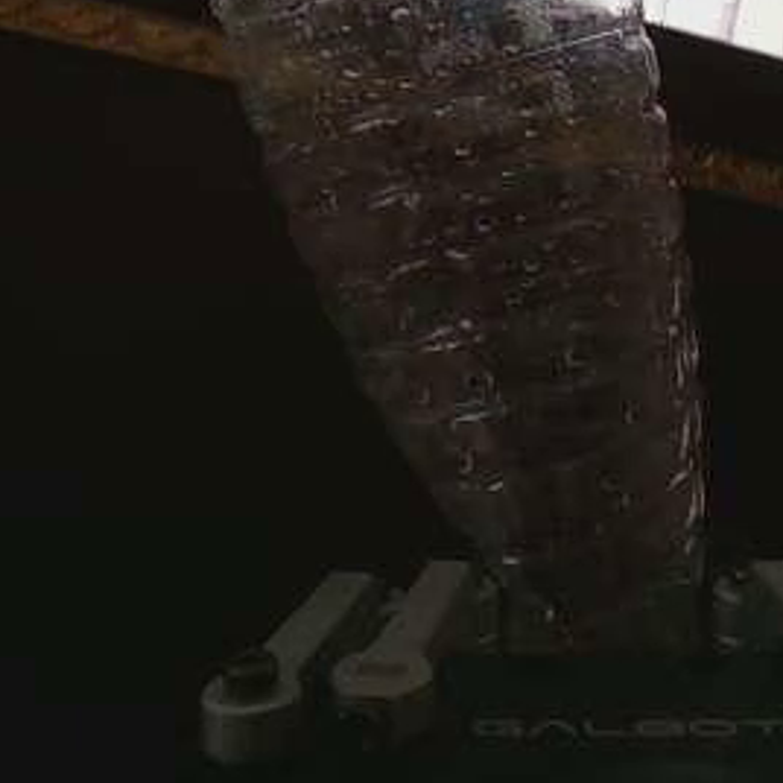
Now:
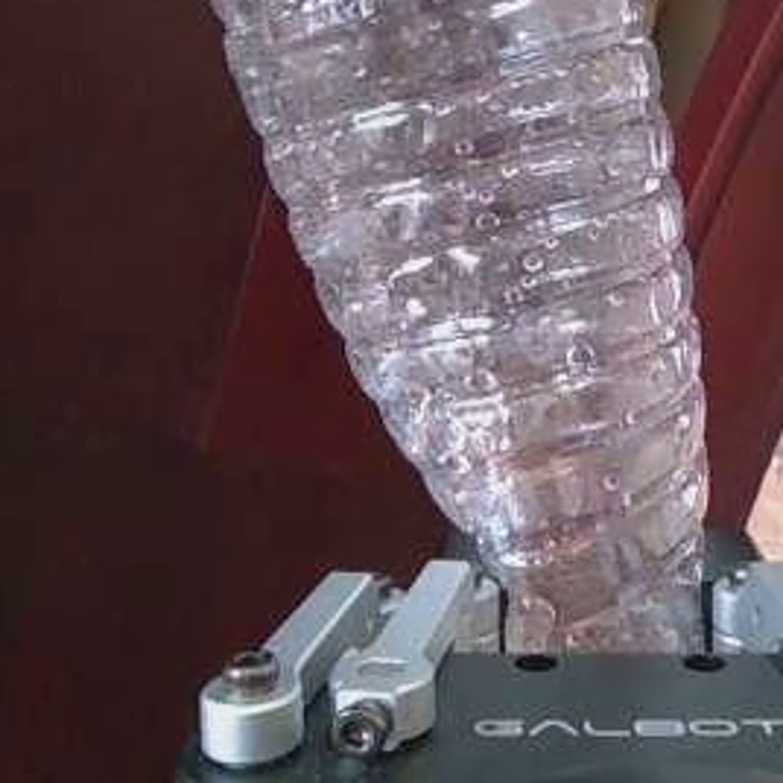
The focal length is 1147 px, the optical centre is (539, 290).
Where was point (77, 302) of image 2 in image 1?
out of view
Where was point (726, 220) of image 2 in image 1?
out of view
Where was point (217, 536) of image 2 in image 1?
out of view
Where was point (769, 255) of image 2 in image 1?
out of view
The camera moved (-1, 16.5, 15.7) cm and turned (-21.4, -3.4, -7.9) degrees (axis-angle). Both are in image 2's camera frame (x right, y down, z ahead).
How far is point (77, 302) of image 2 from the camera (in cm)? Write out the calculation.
Match in image 1: out of view, so can't triangulate
Depth by eye ~ 73.1 cm
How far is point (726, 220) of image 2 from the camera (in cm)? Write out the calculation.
Match in image 1: out of view, so can't triangulate
Depth by eye ~ 38.4 cm
